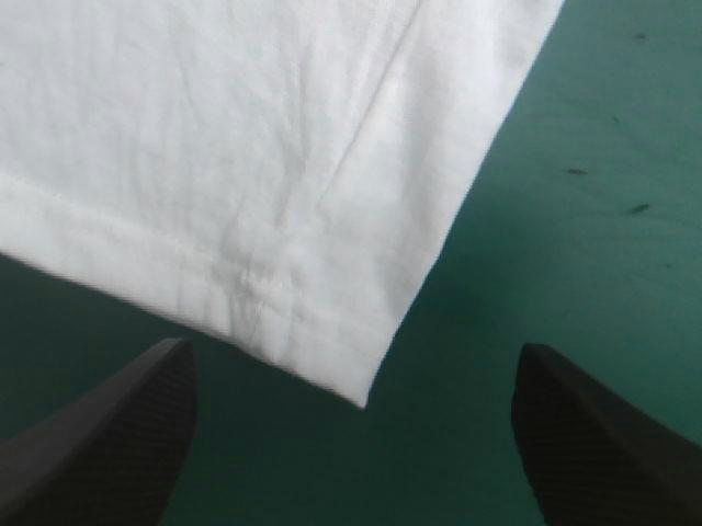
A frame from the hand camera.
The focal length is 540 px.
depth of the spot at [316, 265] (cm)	14.6
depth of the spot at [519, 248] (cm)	14.3
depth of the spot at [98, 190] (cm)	14.4
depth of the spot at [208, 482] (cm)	16.7
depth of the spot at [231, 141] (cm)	13.9
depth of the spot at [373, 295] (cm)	14.8
